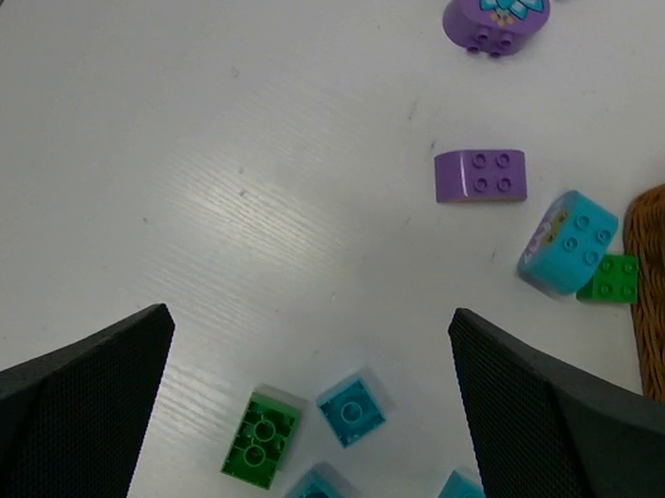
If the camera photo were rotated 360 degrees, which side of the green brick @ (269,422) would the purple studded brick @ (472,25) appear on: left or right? Right
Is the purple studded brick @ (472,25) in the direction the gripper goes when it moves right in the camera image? Yes
